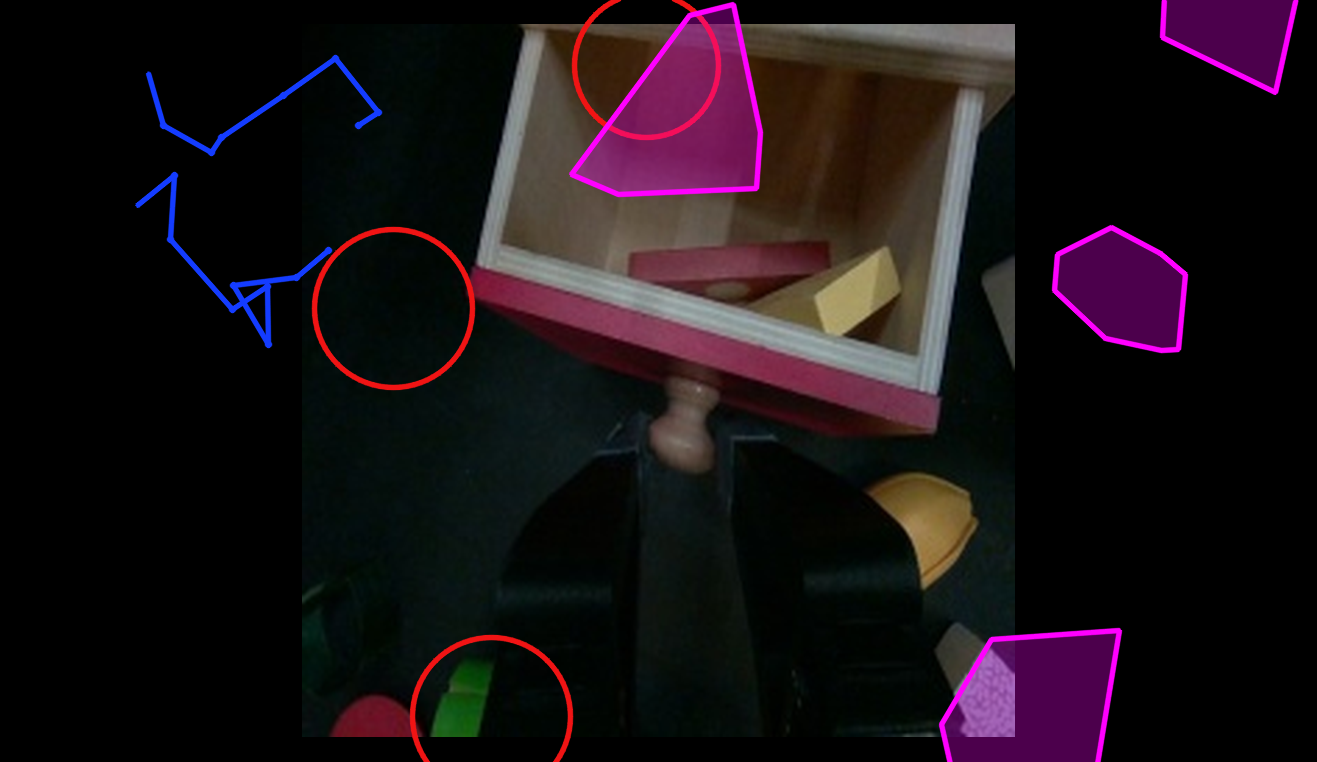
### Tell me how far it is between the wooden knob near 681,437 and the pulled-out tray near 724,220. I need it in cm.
7.8

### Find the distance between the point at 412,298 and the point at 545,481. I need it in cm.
9.4

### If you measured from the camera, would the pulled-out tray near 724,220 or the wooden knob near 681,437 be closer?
wooden knob

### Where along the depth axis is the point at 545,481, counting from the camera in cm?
19.8

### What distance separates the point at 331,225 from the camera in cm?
21.6

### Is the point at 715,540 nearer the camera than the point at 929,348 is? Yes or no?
no

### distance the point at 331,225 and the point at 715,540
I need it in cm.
22.0

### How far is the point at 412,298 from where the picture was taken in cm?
21.0

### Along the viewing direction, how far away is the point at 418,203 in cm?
21.2

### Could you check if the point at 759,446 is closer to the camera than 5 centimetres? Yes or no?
no

